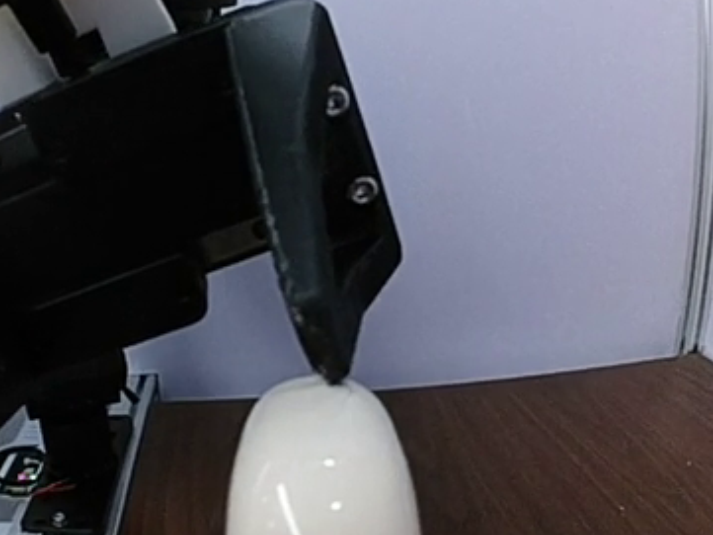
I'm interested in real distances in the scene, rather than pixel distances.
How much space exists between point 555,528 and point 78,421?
403 mm

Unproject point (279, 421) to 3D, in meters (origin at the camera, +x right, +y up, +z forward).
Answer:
(-0.009, -0.019, 0.080)

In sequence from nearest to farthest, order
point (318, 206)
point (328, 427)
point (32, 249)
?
point (328, 427), point (318, 206), point (32, 249)

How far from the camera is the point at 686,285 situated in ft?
2.851

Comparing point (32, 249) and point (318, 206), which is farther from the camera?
point (32, 249)

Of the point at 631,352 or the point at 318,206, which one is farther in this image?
the point at 631,352

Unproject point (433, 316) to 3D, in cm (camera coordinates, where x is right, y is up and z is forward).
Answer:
(9.3, -6.0, 80.8)

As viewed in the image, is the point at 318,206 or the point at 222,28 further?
the point at 222,28

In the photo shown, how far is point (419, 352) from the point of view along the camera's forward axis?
2.682 ft

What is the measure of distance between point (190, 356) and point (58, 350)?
2.022 feet

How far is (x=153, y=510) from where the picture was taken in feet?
1.685

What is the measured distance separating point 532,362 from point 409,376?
16.6cm

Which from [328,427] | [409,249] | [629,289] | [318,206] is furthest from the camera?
[629,289]

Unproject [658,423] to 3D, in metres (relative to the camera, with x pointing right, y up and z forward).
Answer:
(0.324, -0.168, 0.657)

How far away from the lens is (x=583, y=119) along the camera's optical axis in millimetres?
778

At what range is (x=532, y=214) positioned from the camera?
2.618 ft

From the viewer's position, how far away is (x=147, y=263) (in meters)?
0.160

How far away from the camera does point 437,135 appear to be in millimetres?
751

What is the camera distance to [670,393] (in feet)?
2.370

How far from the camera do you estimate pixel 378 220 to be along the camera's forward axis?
5.86 inches

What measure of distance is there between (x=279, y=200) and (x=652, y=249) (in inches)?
33.49

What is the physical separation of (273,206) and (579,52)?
75.8cm

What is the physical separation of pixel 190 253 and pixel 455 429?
543 mm
